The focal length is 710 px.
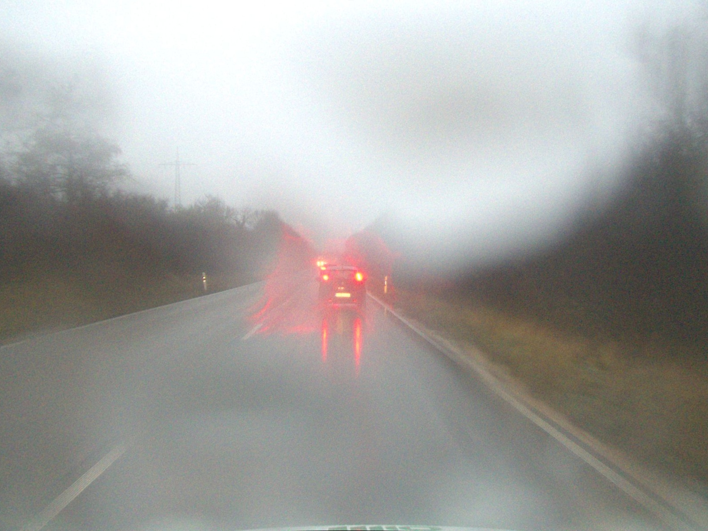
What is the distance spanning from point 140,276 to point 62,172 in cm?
845

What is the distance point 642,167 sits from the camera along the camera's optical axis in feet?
65.4

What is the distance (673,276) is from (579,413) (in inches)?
351

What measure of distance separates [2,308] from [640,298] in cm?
1648

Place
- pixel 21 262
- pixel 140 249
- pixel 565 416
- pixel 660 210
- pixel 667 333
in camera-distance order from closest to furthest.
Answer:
pixel 565 416, pixel 667 333, pixel 660 210, pixel 21 262, pixel 140 249

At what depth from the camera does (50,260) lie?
2567 centimetres

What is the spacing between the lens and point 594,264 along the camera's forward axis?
731 inches

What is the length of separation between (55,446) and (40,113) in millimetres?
36332

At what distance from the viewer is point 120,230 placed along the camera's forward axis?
117ft

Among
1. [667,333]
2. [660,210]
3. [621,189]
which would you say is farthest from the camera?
[621,189]

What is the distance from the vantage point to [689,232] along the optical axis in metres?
15.3

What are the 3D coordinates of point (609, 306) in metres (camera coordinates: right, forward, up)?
(6.50, 18.21, -0.99)

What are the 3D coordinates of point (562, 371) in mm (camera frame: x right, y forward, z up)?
(3031, 10410, -1474)

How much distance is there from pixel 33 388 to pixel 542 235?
19.5m

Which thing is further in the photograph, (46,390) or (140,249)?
(140,249)

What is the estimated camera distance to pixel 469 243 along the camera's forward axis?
3424 cm

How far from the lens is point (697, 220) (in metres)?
16.2

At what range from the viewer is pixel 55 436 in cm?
626

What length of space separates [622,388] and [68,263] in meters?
23.0

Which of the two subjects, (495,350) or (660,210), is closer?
(495,350)

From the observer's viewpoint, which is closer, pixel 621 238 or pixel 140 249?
pixel 621 238

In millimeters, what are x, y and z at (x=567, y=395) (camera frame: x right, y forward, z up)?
(2541, 8524, -1470)

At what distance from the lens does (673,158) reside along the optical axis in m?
16.5
